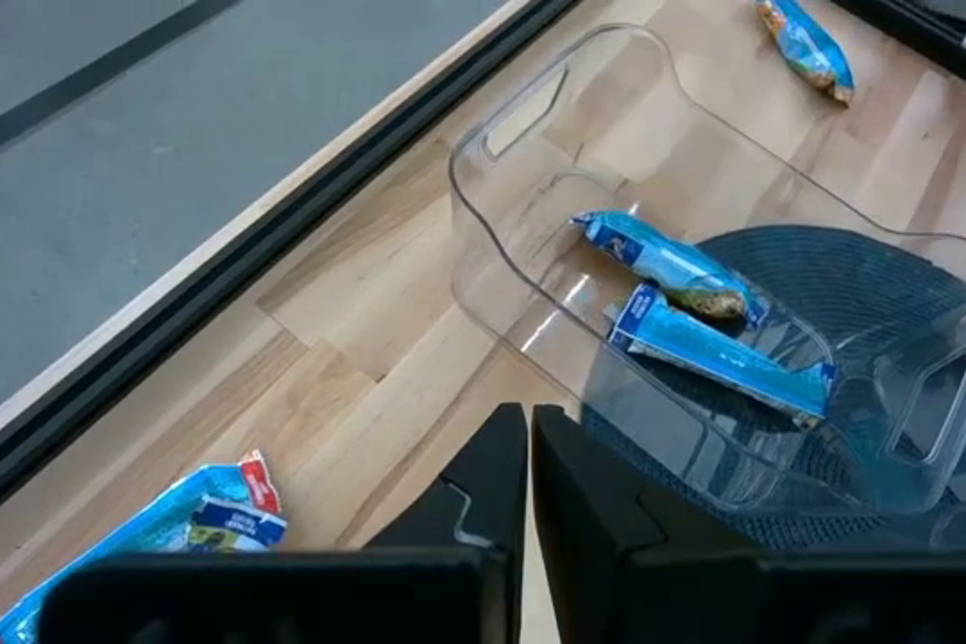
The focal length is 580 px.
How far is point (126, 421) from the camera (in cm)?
29.8
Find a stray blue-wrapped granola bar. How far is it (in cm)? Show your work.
Position in the image: (655, 331)
Edges: (621, 311), (826, 401)
Span in the image = √((826 − 621)² + (401 − 311)²) = 224 px
Real span ≈ 12.6 cm
Depth = focal length × real span / span in the image = 580 × 12.6 / 224 = 32.6 cm
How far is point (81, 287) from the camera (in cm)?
118.6
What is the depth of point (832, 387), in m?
0.36
